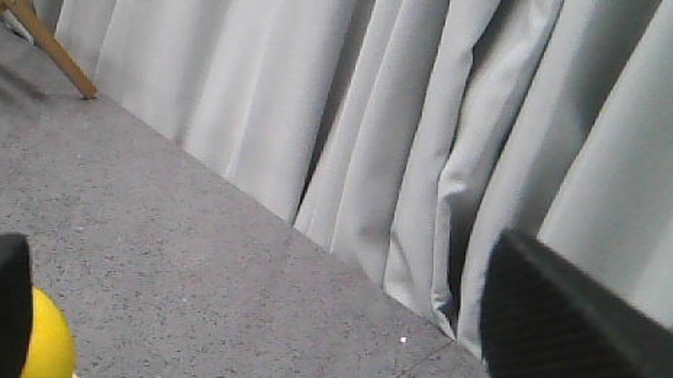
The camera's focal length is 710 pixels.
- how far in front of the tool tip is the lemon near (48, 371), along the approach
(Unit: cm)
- 21cm along the approach axis.
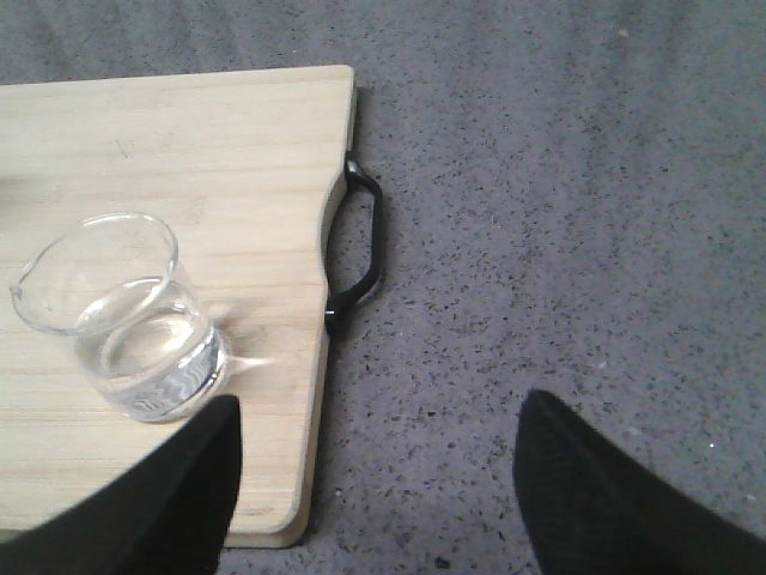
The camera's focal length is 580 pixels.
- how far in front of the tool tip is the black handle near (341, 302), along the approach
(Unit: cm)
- 13cm along the approach axis.
